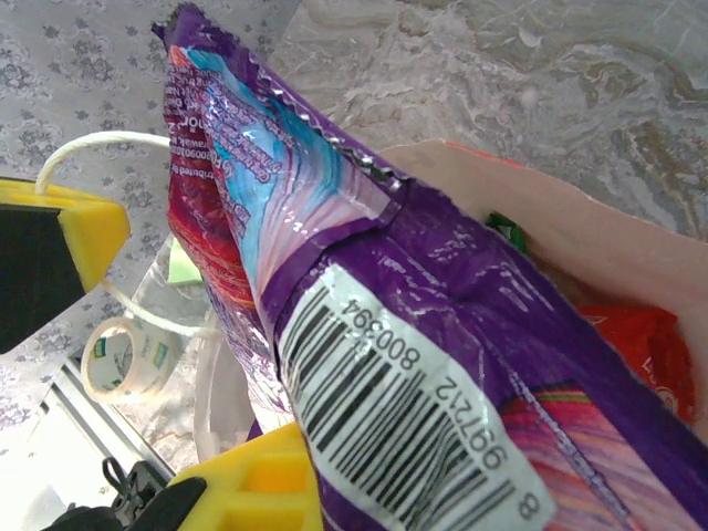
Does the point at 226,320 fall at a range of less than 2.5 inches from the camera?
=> no
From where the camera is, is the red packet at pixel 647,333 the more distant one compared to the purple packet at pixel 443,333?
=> yes
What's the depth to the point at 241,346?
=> 4.2 inches
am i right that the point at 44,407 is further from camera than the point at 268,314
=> yes
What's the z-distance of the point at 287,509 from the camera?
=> 2.3 inches
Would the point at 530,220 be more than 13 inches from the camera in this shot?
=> no
